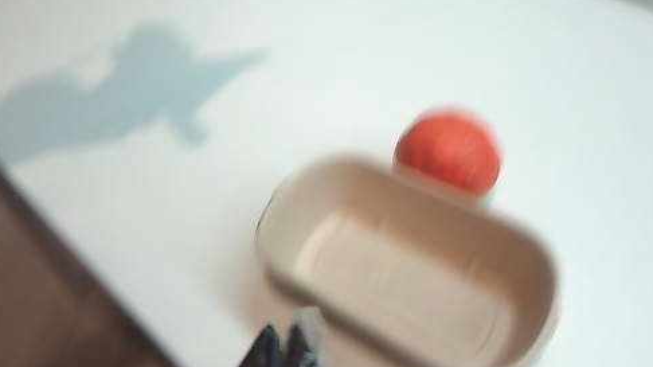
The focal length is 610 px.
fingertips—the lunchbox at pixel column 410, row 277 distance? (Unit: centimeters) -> 33.7
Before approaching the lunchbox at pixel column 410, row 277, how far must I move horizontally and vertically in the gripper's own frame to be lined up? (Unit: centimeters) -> 5.0 to the right and 24.1 down
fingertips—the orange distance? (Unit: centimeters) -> 33.4
